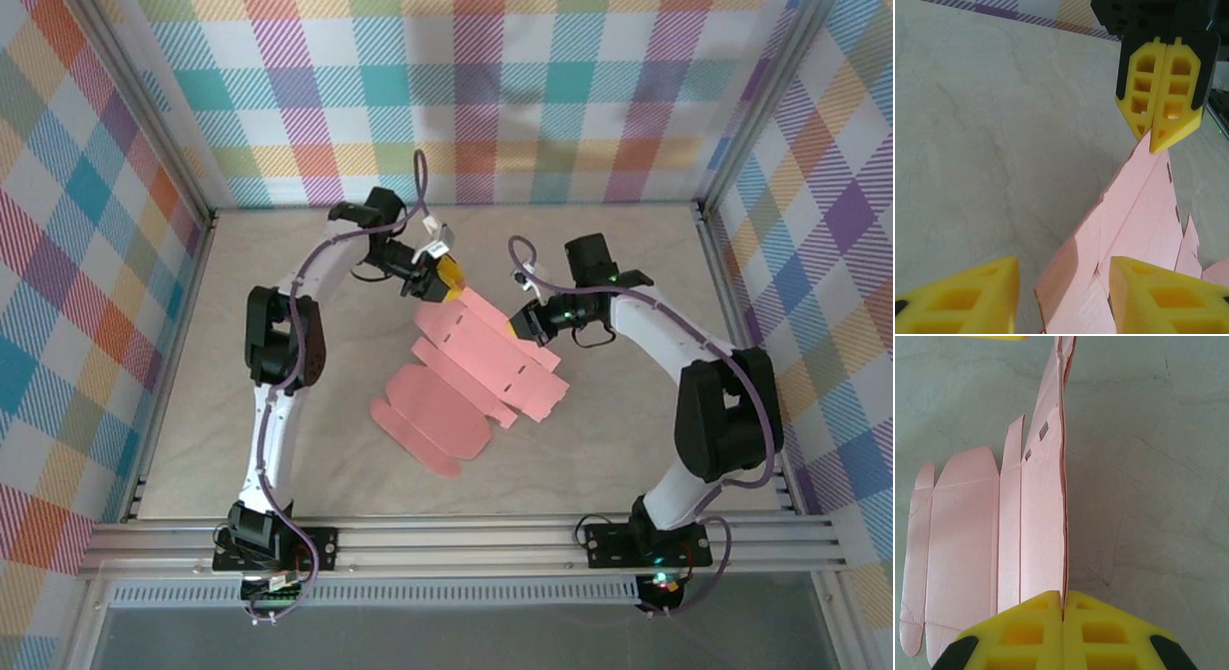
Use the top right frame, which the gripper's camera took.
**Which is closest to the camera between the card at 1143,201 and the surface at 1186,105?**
surface at 1186,105

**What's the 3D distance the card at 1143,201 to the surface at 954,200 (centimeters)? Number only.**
17.7

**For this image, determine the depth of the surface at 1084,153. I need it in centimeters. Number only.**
34.8

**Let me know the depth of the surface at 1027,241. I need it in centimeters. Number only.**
25.4

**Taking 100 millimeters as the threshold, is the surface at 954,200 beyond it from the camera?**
yes

